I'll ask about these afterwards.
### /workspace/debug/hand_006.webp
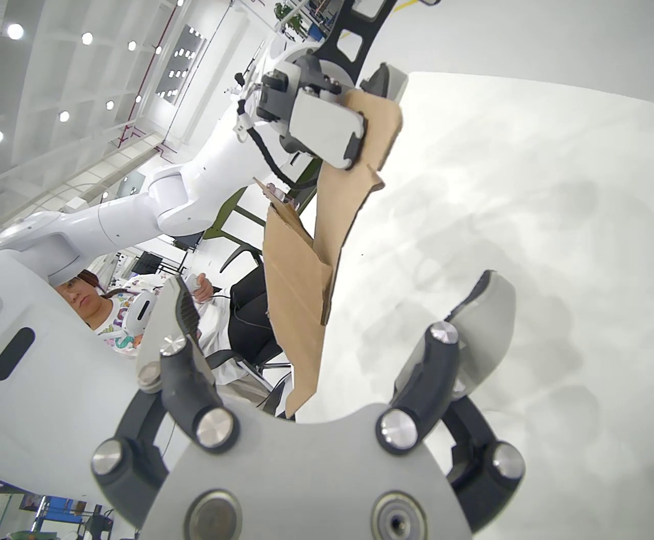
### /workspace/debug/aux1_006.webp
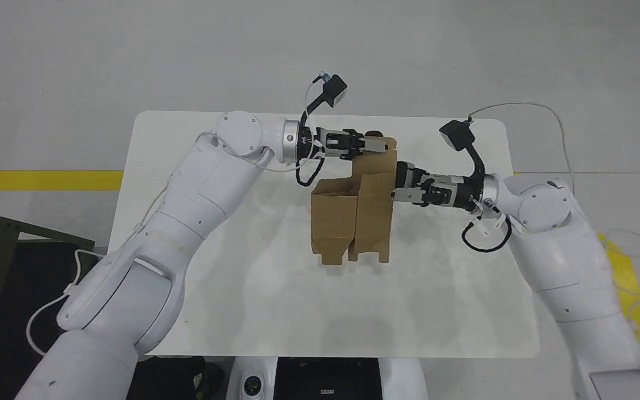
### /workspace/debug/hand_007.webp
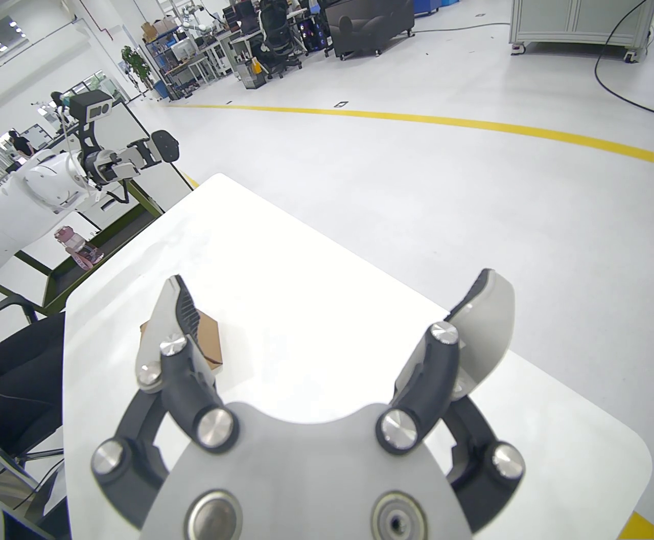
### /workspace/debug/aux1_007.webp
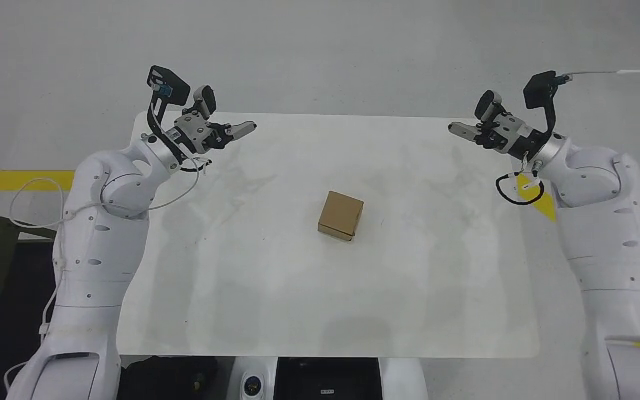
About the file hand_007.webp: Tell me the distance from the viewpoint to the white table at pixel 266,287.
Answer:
roughly 42.7cm
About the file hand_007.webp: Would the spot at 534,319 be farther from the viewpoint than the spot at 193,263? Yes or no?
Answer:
yes
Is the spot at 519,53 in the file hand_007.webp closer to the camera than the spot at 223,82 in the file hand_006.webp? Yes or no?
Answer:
yes
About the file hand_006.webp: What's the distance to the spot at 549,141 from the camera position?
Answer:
roughly 25.5cm
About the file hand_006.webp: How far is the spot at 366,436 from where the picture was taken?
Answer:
roughly 5.6cm
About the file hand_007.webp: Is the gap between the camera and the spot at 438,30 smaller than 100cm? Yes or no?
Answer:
no
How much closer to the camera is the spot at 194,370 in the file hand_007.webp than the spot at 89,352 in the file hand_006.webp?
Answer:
27.4cm
